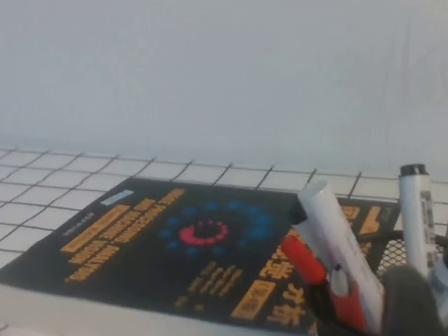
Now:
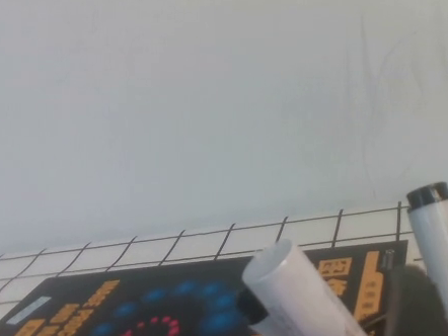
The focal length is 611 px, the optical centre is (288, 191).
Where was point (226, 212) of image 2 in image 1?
[269, 155]
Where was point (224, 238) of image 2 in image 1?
[264, 175]
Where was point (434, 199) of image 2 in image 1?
[415, 173]
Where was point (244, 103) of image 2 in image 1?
[302, 73]
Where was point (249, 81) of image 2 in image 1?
[310, 57]
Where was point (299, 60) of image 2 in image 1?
[352, 48]
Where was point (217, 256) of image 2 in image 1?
[257, 188]
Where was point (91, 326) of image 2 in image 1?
[164, 217]
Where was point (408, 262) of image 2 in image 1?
[400, 218]
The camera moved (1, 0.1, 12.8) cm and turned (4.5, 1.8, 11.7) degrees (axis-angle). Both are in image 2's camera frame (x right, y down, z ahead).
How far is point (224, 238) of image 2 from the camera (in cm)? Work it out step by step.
Same point in image 1: (264, 175)
Lens distortion: small
With the camera's turn undone = (264, 175) rotated by (-4.5, -1.8, -11.7) degrees = (247, 230)
Shift in x = 247 - 224 = 23 px
Pixels from centre = 247 - 288 = -41 px
Depth = (focal length × move right - pixels from centre × move ahead) / shift = (611 × 1 - (-41) × 12.8) / 23 = (611 - (-524.8)) / 23 = 1135.8 / 23 = 49.4 cm
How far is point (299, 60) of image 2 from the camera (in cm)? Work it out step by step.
Same point in image 1: (352, 48)
Lens distortion: small
With the camera's turn undone = (352, 48) rotated by (-4.5, -1.8, -11.7) degrees = (307, 90)
Shift in y = 90 - 60 = 30 px
Pixels from centre = 90 - 191 = -101 px
Depth = (focal length × move down - pixels from centre × move ahead) / shift = (611 × 0.1 - (-101) × 12.8) / 30 = (61.1 - (-1292.8)) / 30 = 1353.9 / 30 = 45.1 cm
